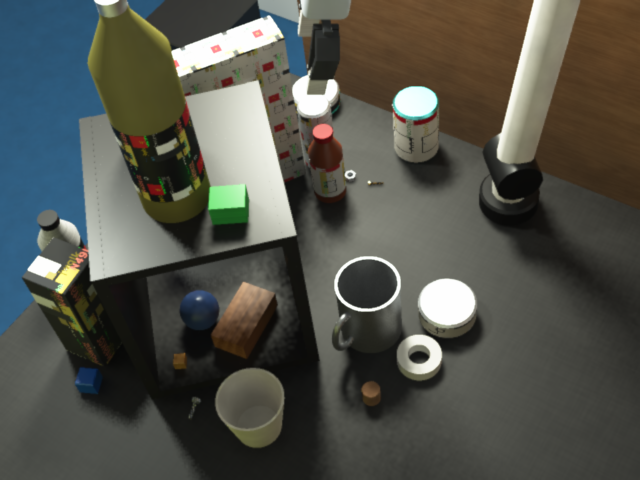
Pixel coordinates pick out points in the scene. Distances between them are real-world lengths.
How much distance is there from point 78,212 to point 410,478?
1838mm

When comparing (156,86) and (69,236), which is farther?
(69,236)

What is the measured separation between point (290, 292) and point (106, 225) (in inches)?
13.93

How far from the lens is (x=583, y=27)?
146.1 cm

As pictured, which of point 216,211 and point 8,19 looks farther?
point 8,19

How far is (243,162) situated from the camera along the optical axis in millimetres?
1189

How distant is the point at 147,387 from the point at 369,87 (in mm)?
832

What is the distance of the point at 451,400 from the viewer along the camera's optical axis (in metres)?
1.296

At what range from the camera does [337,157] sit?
1451mm

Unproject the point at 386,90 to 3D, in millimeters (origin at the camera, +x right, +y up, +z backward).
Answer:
(131, 296, -1848)

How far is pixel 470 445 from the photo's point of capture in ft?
4.116

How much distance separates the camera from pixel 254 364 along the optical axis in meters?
1.341

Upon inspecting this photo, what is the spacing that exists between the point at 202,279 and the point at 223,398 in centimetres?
24.3

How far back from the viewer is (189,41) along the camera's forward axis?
2774mm

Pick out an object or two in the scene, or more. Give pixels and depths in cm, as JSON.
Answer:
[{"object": "bottle", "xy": [148, 113], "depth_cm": 99.2}, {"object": "cup", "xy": [252, 406], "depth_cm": 131.4}]

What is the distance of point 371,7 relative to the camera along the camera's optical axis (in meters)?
1.699

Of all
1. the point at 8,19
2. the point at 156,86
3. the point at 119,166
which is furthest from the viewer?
the point at 8,19

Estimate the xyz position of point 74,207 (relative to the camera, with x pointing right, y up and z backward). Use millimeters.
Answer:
(-743, 98, -2830)
